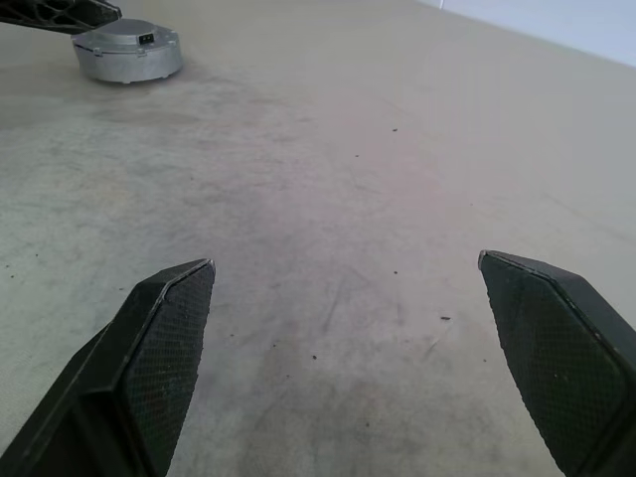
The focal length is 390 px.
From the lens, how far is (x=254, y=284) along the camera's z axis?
0.174 meters

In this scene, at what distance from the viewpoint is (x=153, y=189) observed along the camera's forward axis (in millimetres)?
219

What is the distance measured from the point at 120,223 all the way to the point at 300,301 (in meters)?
0.101

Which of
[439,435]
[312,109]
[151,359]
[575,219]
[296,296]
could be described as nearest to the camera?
[151,359]

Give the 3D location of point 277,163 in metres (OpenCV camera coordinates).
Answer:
(-0.023, -0.049, 0.254)

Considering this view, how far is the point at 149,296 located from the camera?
7.3cm

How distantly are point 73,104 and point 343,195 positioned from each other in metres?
0.222

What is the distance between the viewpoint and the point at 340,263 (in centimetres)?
18.7

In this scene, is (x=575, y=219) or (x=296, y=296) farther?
(x=575, y=219)

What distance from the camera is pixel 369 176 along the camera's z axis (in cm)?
25.0

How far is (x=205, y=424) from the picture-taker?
0.125 m

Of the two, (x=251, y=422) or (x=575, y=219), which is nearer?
(x=251, y=422)

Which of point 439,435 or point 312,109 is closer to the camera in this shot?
point 439,435

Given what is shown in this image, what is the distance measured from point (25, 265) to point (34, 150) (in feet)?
0.376

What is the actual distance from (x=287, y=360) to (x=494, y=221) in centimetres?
14.5

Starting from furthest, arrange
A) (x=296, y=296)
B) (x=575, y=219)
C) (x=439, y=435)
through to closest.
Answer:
(x=575, y=219) > (x=296, y=296) > (x=439, y=435)

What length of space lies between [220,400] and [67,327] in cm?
6.8

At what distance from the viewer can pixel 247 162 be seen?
9.85 inches

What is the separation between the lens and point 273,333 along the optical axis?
0.155m

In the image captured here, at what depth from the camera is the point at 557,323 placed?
71mm

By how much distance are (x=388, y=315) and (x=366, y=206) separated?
79mm

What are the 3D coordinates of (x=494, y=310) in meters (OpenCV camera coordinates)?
(0.044, 0.017, 0.095)

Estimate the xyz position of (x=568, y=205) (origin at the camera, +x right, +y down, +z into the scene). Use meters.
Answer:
(0.153, -0.021, 0.237)
